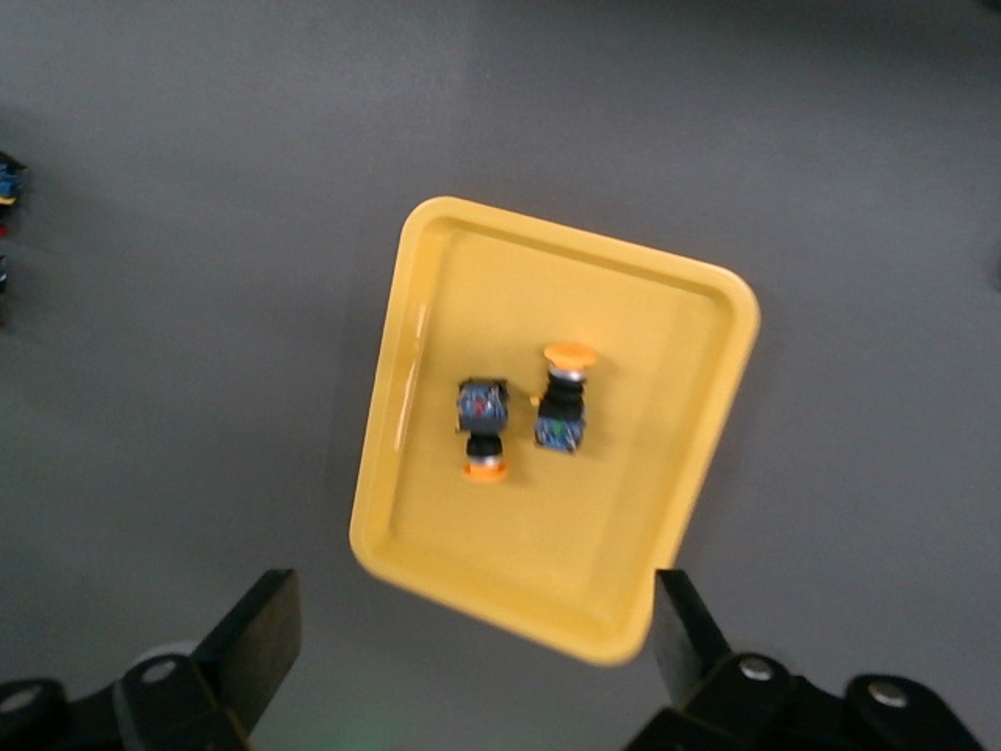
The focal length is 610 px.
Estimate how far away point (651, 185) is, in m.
0.433
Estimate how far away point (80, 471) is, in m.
0.652
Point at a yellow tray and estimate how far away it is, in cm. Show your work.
Pixel: (551, 551)
Edges: (377, 372), (701, 480)
Span in the image = sqrt((701 - 377)^2 + (480 - 372)^2) = 342 px
Actual span ≈ 26.4 cm
Distance = focal length * actual span / span in the image = 610 * 26.4 / 342 = 47.1 cm
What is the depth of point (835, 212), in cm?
40.5
